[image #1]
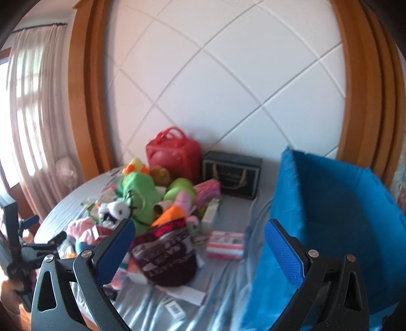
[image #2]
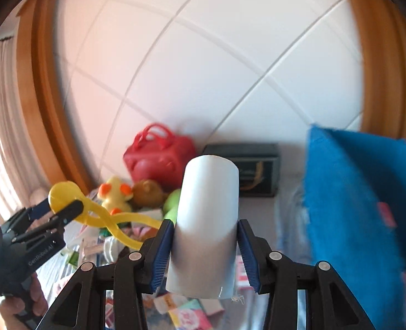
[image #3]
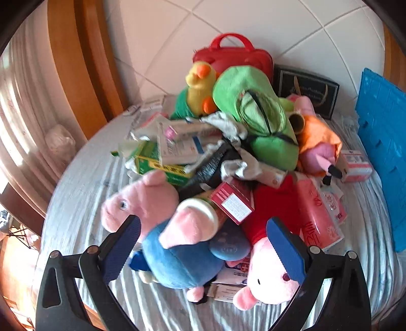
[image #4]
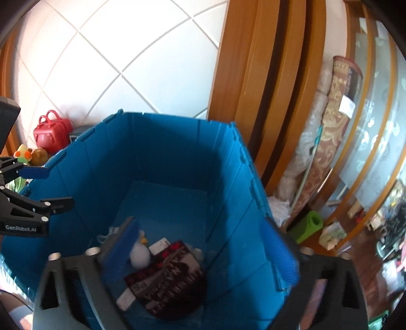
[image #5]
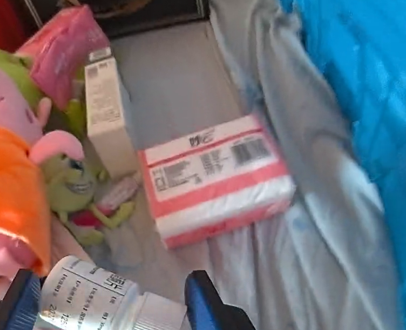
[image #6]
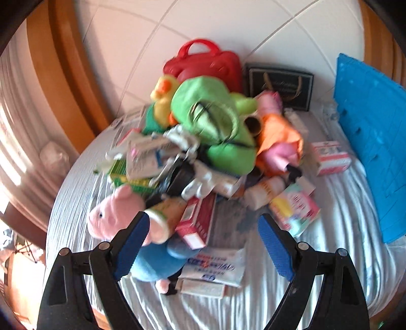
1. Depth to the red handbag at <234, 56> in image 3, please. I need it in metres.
0.438
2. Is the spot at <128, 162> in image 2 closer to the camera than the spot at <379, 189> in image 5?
No.
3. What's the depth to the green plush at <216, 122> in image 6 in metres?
0.304
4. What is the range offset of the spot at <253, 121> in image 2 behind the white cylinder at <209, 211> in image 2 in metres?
0.563
